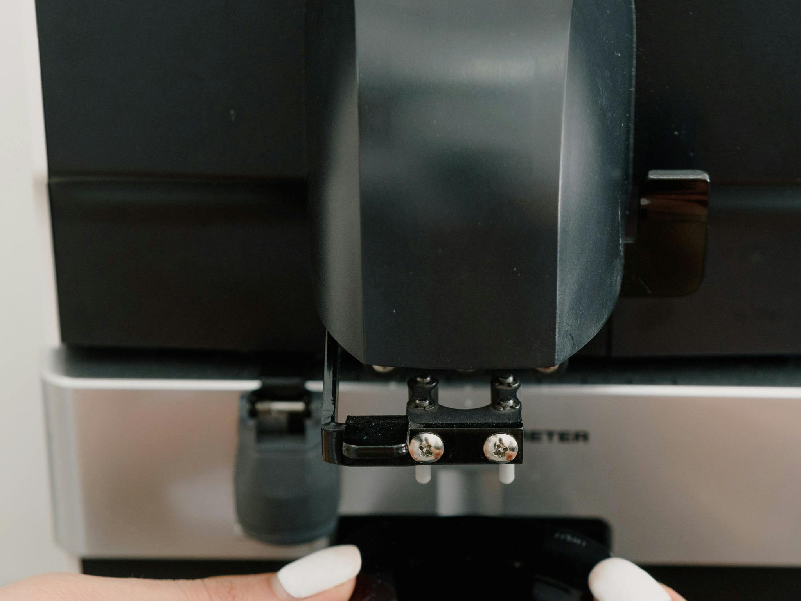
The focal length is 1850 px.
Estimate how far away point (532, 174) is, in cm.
35.5
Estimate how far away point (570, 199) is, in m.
0.361
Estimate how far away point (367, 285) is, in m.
0.360
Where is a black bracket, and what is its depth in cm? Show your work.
Pixel: (422, 425)
Opposite edges: (322, 419), (521, 431)
Size in pixels = √((521 − 322)² + (431 − 419)²) = 199 px
Physical size ≈ 4.1 cm
Depth = focal length × physical size ÷ size in pixels = 1850 × 4.1 ÷ 199 = 38.1 cm
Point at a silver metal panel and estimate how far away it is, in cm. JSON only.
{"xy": [572, 464], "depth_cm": 45.1}
